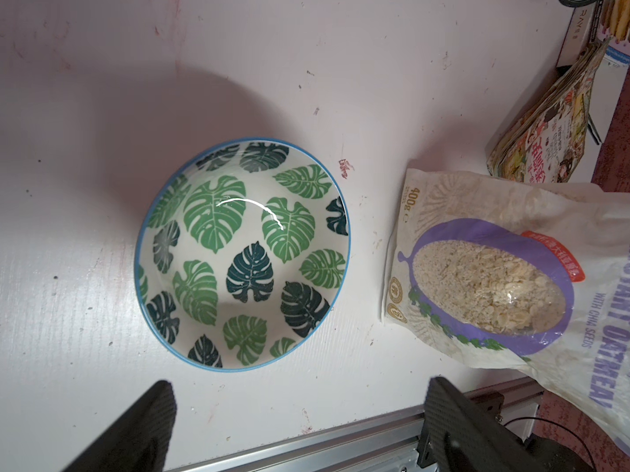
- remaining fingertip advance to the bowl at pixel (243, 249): 0.111 meters.
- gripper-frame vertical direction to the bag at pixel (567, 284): Down.
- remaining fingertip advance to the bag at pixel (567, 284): 0.087 meters.
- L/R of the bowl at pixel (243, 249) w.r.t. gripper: Left.
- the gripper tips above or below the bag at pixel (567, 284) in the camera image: Below.
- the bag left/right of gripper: Right.
